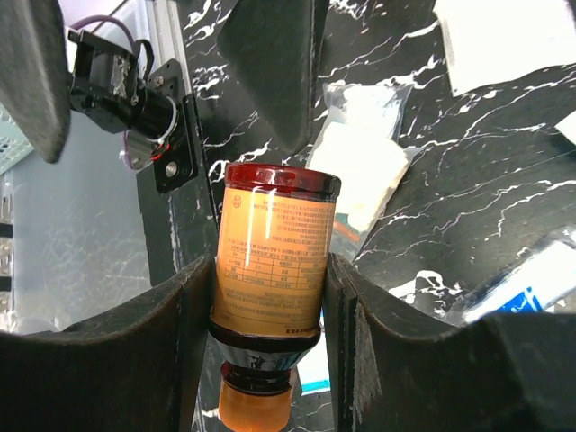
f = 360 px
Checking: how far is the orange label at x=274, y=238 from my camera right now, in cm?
about 11.6 centimeters
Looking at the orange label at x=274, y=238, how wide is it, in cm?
about 3.8 centimeters
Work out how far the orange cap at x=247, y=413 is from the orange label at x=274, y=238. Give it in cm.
about 6.5 centimeters
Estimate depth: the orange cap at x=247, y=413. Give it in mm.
about 125 millimeters
